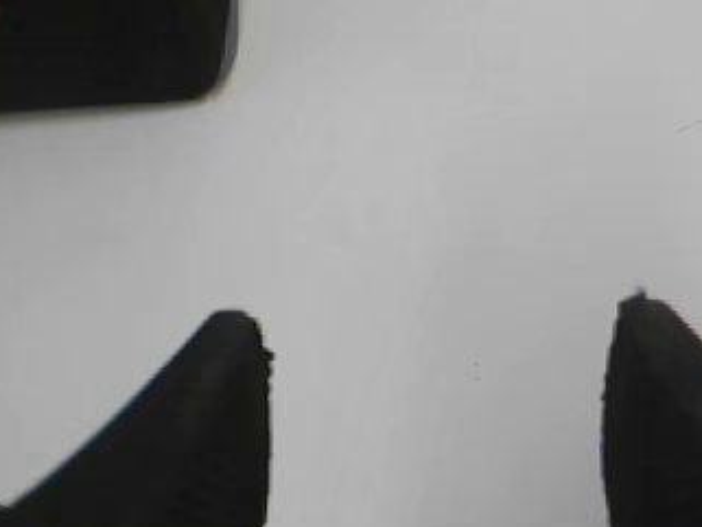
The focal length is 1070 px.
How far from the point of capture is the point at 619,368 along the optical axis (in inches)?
4.40

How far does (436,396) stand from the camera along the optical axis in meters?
0.34

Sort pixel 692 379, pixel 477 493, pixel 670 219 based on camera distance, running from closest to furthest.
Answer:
pixel 692 379, pixel 477 493, pixel 670 219

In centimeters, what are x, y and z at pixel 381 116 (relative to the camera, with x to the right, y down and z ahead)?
(1.1, -5.4, 39.4)

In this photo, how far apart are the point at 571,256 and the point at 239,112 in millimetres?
134

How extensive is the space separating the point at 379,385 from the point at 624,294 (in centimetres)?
8.7

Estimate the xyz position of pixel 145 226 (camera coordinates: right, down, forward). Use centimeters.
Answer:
(-7.1, -1.3, 38.0)

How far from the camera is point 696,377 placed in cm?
9.8

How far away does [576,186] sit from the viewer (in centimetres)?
37.3

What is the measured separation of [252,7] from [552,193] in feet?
0.47

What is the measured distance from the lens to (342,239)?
1.217 feet

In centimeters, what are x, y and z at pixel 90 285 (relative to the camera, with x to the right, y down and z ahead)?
(-8.6, 0.7, 37.1)

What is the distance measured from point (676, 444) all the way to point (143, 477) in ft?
0.15

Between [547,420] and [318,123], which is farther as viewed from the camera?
[318,123]

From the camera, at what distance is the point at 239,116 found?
0.40 metres

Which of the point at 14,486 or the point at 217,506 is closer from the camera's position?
the point at 217,506

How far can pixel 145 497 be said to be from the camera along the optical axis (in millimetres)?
83

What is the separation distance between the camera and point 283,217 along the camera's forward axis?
377 mm

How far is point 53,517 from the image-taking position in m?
0.08

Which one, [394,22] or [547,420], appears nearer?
[547,420]

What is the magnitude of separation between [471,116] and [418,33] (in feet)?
0.15

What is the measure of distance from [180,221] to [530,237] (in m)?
0.12

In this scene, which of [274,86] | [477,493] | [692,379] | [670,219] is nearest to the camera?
[692,379]
